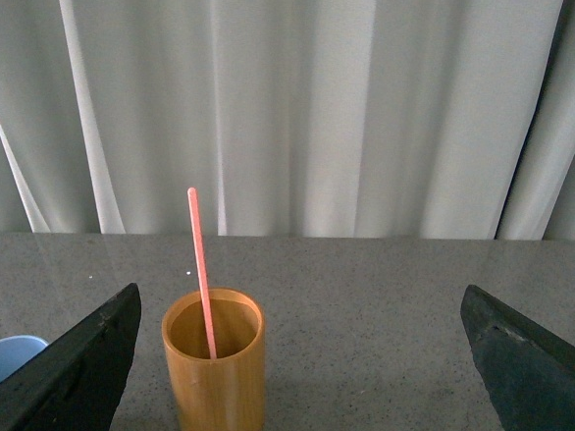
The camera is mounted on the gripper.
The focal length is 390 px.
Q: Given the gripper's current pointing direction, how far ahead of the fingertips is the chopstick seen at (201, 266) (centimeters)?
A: 18.4 centimeters
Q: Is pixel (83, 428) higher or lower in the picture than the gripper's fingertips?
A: lower
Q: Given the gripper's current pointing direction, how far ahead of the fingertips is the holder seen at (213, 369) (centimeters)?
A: 10.8 centimeters
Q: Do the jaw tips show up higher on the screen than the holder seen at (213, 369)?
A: yes
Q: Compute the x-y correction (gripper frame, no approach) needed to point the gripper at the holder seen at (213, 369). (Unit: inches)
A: 1.7 inches left, 6.7 inches down
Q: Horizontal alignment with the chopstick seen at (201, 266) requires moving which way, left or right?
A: left
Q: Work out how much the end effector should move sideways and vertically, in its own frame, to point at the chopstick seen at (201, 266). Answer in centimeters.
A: 5.9 centimeters left, 13.8 centimeters down
